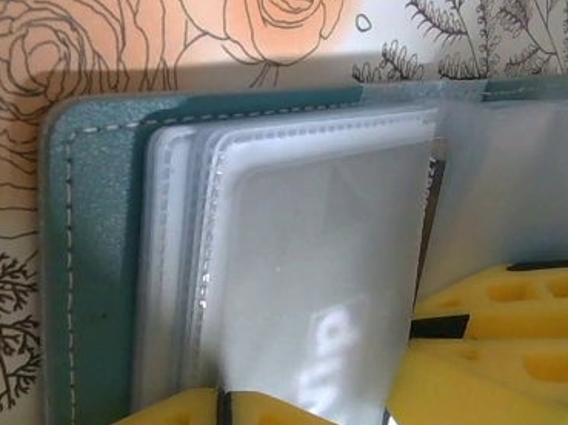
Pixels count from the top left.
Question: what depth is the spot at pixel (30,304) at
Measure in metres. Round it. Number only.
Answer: 0.08

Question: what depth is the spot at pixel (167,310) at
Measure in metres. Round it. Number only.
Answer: 0.08

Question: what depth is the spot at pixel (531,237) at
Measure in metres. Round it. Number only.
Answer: 0.17

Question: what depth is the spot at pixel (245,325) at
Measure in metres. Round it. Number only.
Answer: 0.09

